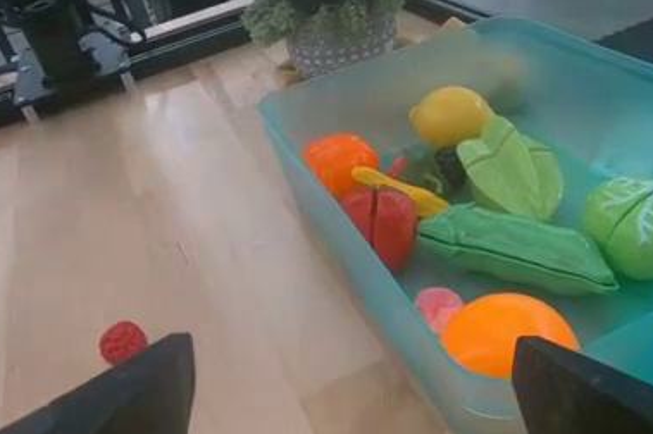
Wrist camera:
Is the strip of image to the left of the red berry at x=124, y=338 wider than the strip to its right? -> no
Would a robot that believes the red berry is further left than the lemon in this view be mistaken? -> no
Which way should a virtual pan shift the view, right or left, so that the green pod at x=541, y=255 drifts toward the centre? -> right
